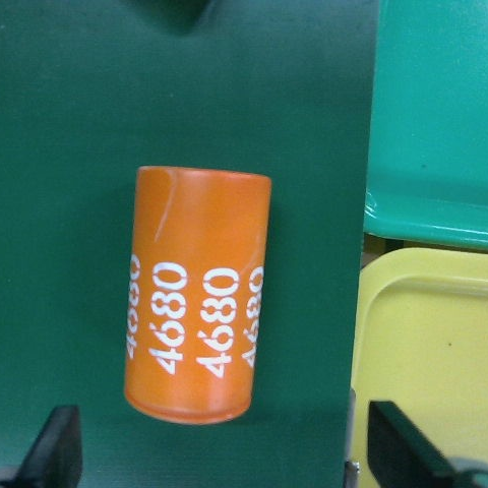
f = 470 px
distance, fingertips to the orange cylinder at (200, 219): 2.7 inches.
